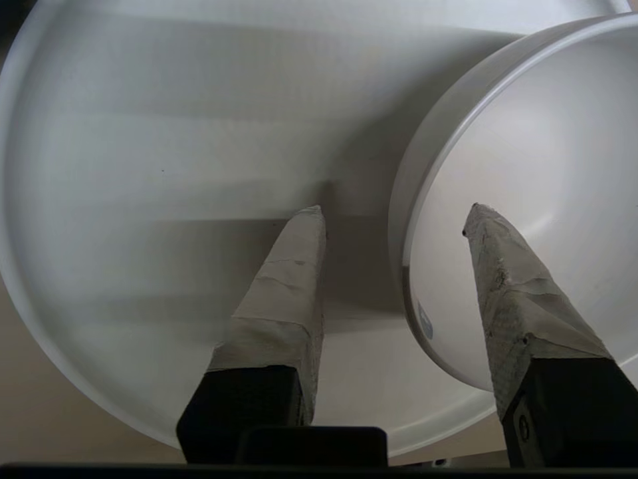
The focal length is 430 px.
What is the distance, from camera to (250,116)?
142 mm

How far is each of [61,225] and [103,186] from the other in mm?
19

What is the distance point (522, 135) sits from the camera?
153 millimetres

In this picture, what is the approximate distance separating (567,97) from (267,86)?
0.332ft

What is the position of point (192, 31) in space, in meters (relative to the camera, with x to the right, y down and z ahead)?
(-0.036, -0.059, 0.127)

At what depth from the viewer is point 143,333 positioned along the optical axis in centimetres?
17.1

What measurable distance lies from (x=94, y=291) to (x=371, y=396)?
128mm

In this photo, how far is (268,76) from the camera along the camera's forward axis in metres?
0.137

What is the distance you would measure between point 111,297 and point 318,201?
82 millimetres

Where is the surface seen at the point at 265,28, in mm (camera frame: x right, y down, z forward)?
(-16, -63, 131)

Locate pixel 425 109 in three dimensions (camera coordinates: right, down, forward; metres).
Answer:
(0.038, -0.046, 0.150)

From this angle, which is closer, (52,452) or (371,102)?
(371,102)

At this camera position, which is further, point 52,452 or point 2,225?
point 52,452

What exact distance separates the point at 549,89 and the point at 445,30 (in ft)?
0.133

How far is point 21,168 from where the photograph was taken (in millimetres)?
133

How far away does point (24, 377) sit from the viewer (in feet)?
0.590

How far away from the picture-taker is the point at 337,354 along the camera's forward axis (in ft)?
0.630

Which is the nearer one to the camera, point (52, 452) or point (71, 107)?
point (71, 107)

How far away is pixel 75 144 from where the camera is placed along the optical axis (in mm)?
135

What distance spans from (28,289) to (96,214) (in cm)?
3.3

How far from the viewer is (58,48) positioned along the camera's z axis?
11.9cm
